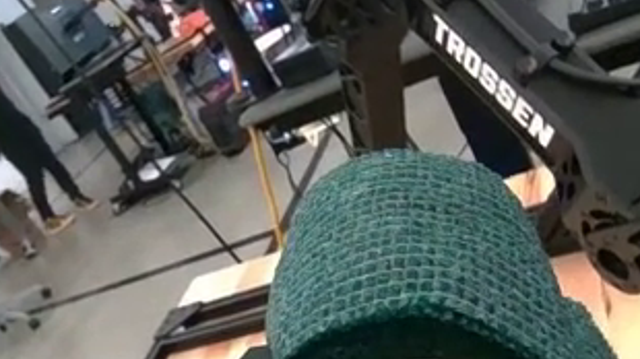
Q: Please report the distance between the lens and pixel (44, 11).
A: 3.85 m
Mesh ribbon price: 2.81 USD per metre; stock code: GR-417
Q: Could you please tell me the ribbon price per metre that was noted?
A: 2.81 USD per metre
Q: How far back from the lens is pixel (589, 194)?
A: 0.31 m
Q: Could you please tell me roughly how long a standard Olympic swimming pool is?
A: A standard Olympic swimming pool is 50 metres long.
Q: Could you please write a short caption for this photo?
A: A coarse green woven object sits in front of a black robot arm in a busy workspace.
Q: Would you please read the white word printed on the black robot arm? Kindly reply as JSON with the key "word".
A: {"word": "TROSSEN"}
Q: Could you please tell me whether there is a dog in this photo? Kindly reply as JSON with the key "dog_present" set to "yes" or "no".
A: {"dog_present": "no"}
Q: Are the camera and pixel (376, 75) less than 1 m apart? True or false?
A: true
Q: How much distance separates the camera from the roll at (411, 322)?
A: 0.09 m
